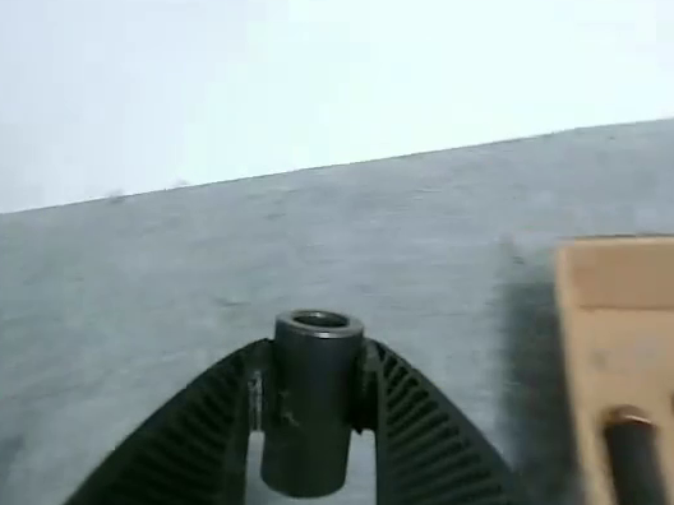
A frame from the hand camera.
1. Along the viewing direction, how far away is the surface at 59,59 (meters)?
approx. 0.433 meters
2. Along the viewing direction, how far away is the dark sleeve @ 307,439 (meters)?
approx. 0.122 meters
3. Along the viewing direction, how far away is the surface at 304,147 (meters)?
approx. 0.461 meters
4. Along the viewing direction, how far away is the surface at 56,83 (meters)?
approx. 0.444 meters
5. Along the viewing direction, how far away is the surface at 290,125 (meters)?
approx. 0.451 meters
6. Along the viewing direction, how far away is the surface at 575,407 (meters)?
approx. 0.194 meters
